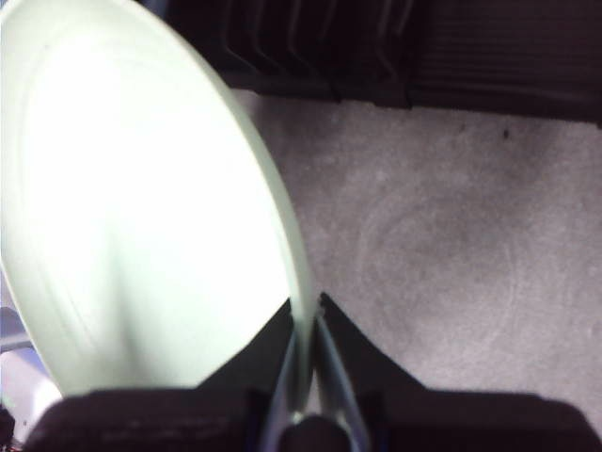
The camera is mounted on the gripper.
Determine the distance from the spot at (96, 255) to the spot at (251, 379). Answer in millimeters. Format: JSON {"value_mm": 168}
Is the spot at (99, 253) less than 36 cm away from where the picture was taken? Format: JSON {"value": true}
